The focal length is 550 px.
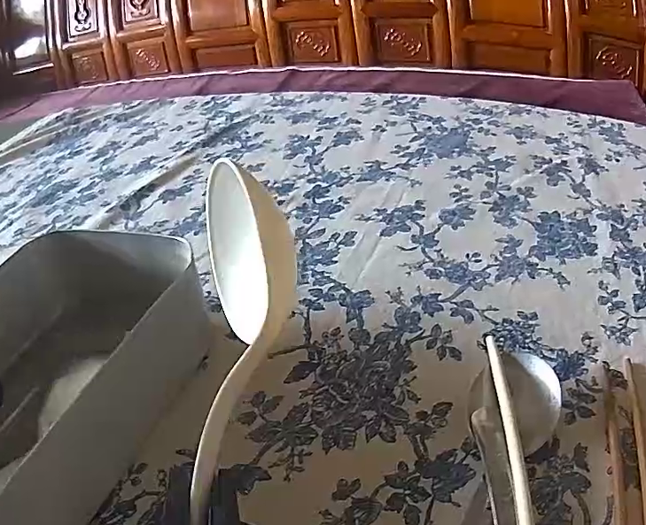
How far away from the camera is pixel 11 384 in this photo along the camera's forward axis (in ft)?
0.865

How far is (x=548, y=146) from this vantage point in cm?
47.8

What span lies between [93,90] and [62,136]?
34.02 inches

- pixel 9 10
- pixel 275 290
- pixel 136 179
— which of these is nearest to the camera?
pixel 275 290

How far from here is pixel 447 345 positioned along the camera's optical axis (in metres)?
0.270

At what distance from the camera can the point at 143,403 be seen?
8.77 inches

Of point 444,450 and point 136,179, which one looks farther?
point 136,179

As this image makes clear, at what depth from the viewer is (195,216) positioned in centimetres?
40.9

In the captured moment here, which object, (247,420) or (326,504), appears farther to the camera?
(247,420)

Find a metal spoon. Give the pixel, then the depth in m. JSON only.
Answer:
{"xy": [526, 394], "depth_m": 0.221}

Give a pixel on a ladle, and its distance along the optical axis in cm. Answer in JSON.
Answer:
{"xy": [247, 261], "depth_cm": 14.5}

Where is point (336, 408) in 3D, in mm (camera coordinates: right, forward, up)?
(7, 240, -65)

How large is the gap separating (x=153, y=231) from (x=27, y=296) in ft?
0.398

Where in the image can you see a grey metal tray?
[114, 323]

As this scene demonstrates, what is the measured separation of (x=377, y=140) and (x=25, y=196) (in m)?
0.356

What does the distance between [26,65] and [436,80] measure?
1.329m

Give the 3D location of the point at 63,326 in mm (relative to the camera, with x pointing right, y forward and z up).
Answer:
(-157, 304, -36)

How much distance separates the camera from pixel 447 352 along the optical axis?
266 mm

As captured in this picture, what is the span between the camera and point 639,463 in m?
0.198

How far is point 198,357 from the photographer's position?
26.6 centimetres
